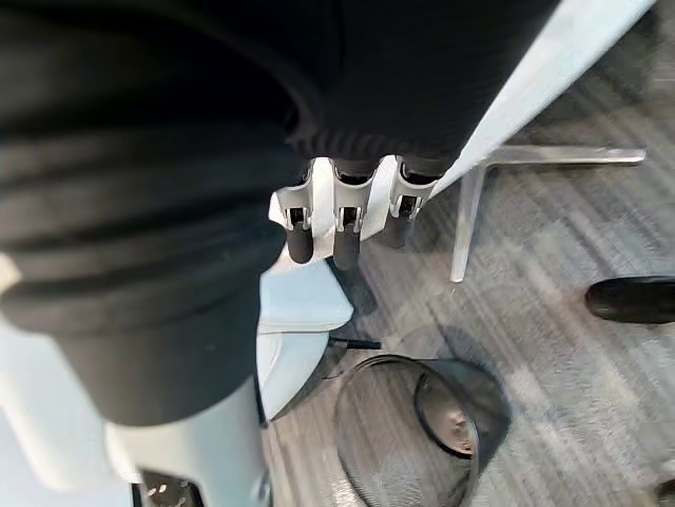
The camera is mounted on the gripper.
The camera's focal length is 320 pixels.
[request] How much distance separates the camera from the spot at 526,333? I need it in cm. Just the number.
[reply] 56.5
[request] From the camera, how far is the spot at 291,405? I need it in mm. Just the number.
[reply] 973
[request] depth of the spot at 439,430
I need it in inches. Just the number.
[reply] 24.8
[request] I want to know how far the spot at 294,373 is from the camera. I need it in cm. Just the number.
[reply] 63.4
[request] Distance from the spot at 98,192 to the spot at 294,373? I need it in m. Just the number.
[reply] 0.634
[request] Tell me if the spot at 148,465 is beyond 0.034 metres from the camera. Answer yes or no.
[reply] yes
